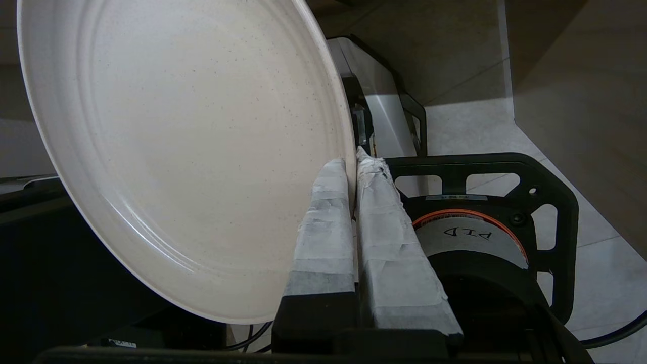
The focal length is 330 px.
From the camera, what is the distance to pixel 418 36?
0.985 metres

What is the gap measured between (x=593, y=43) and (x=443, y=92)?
2.044 feet

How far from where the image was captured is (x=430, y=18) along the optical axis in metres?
0.958

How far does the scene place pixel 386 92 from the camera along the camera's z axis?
84.1 cm

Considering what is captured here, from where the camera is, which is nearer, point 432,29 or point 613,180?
point 613,180

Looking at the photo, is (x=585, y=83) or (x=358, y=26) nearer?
(x=585, y=83)

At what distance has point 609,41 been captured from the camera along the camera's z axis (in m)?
0.368

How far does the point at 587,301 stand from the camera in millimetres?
1172

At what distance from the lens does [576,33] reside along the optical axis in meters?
0.449

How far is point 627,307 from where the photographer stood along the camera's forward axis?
1143 millimetres

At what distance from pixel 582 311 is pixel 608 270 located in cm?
20.1

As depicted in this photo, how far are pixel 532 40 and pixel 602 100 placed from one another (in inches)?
12.97

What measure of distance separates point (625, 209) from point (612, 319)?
1.146 meters

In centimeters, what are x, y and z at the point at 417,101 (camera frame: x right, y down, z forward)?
(28.1, -25.1, 98.9)

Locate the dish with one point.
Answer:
(191, 152)

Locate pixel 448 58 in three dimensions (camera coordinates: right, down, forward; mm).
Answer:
(376, -383, 980)

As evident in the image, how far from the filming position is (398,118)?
862 mm

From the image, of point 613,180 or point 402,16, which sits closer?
point 613,180
